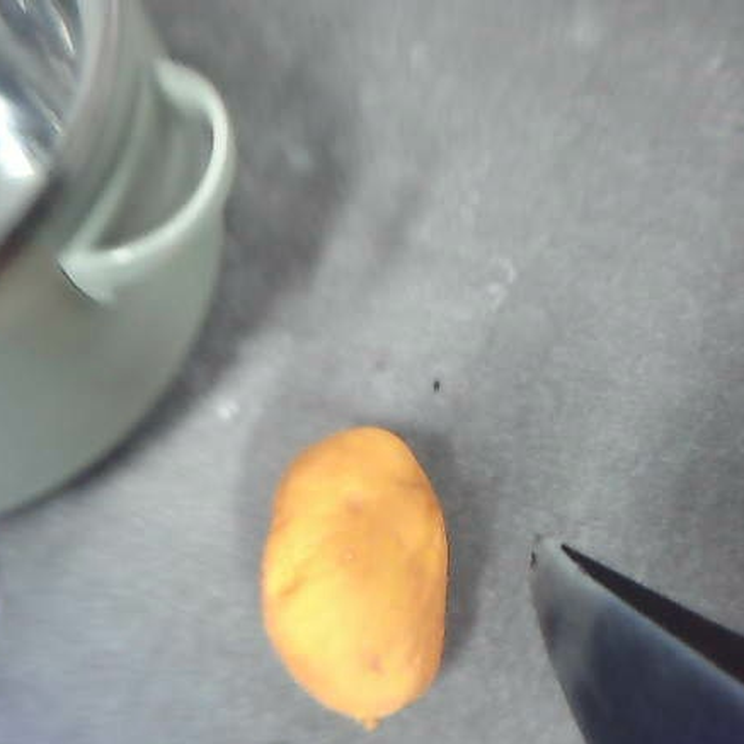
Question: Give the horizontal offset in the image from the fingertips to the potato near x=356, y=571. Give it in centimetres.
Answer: right by 2.8

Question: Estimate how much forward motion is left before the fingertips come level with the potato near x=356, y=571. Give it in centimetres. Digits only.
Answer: 8.6

